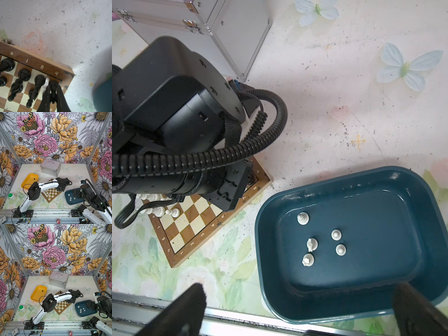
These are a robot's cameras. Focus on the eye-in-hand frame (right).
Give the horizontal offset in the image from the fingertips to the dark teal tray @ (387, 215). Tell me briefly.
Looks like 143 millimeters right.
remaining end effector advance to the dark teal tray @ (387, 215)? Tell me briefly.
Around 190 millimeters to go.
